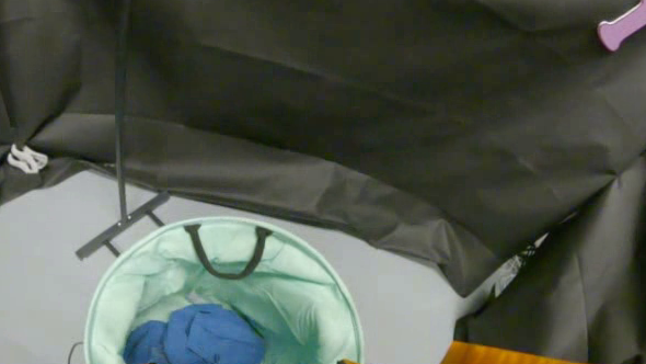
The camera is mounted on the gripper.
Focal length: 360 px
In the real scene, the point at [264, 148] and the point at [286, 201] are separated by 17 cm, point to point.
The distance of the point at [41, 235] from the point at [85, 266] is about 15 cm.
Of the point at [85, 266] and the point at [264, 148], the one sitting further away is the point at [264, 148].
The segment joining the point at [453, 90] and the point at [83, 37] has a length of 81 cm.
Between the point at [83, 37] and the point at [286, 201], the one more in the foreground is the point at [83, 37].
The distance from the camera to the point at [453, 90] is 71 cm.
